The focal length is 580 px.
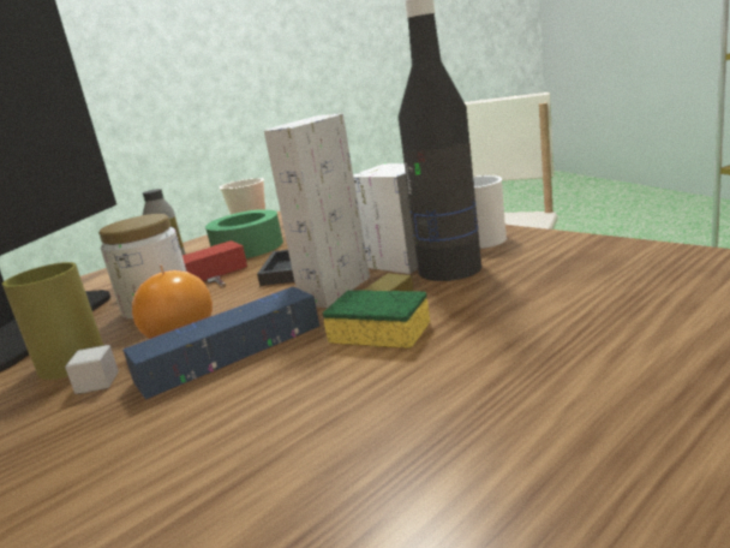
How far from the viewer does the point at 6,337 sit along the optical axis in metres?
0.693

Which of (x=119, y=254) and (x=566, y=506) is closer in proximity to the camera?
(x=566, y=506)

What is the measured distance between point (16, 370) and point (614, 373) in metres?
0.585

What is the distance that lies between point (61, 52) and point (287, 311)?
0.584 m

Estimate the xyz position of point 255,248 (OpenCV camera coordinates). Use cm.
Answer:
(-16.6, -3.9, 88.2)

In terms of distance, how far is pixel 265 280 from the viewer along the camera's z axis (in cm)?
75.0

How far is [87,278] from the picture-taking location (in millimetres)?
918

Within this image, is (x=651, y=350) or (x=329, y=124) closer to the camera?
(x=651, y=350)

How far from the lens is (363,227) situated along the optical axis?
733 millimetres

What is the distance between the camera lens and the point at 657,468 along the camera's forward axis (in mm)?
341

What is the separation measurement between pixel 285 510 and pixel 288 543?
0.028 metres

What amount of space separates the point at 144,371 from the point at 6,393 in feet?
0.565

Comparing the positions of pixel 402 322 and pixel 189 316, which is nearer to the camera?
pixel 402 322

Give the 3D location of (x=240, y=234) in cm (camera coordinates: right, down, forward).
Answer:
(-18.5, -5.8, 87.0)

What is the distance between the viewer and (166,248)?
68.7 centimetres

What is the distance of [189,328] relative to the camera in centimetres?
56.0

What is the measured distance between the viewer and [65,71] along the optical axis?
0.859 metres
